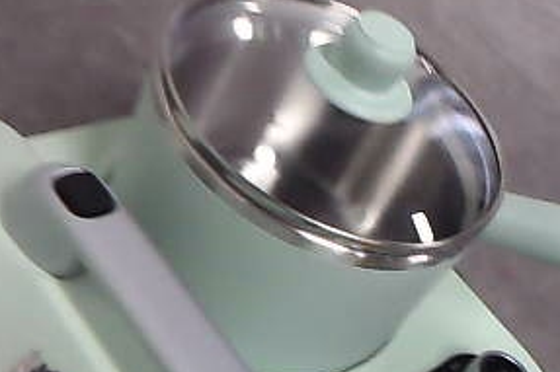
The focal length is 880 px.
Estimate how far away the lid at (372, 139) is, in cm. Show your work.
Physical span ≈ 14.9 cm
Edge pixels: (163, 65), (499, 185)
Span in pixels = sqrt((499 - 163)^2 + (185 - 65)^2) = 357 px
Distance from the camera = focal length * physical span / span in pixels = 880 * 14.9 / 357 = 36.7 cm
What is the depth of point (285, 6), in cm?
40.1
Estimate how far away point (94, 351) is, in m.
0.30
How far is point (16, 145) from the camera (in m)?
0.35
